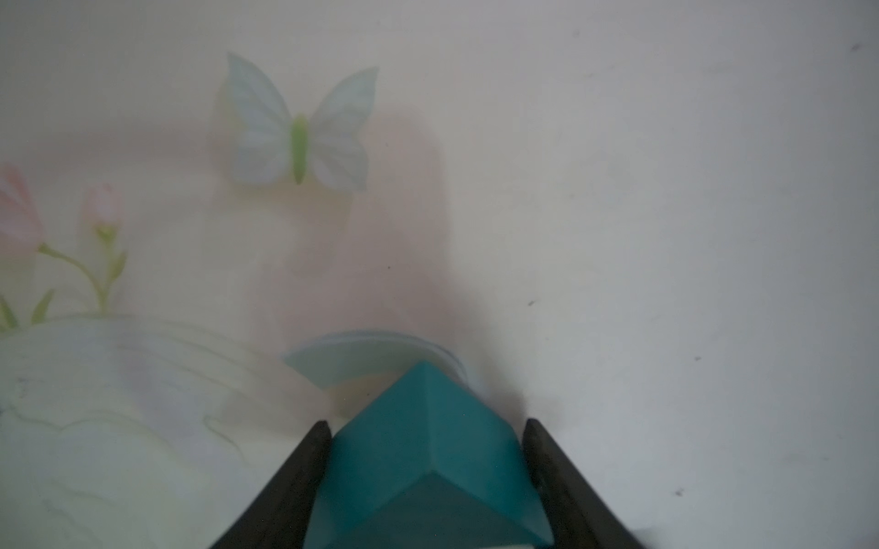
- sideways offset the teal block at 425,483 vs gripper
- 0.1 cm to the left
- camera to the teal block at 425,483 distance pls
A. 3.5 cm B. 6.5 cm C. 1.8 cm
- B
